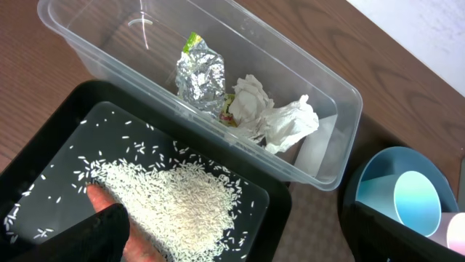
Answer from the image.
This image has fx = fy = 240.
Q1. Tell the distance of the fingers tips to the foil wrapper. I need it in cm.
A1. About 22.6 centimeters.

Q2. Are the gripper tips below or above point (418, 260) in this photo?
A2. Above.

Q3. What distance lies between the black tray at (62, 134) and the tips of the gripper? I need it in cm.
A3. About 23.6 centimeters.

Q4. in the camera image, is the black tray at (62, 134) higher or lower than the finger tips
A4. Higher.

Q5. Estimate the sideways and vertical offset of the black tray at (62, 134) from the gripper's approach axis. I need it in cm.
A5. Left by 18.0 centimeters / down by 3.8 centimeters.

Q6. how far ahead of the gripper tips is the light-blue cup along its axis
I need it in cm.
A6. About 17.4 centimeters.

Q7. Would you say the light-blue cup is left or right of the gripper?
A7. Right.

